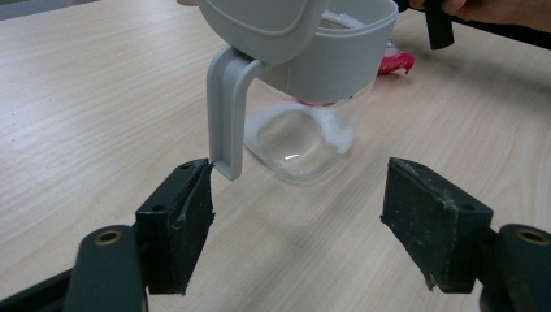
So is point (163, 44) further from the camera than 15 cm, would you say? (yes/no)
Yes.
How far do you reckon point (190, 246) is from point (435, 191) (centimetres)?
6.9
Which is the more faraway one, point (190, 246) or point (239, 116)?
point (239, 116)
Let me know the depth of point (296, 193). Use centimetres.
19.0
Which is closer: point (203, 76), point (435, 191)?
point (435, 191)
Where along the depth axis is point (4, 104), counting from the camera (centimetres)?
23.1
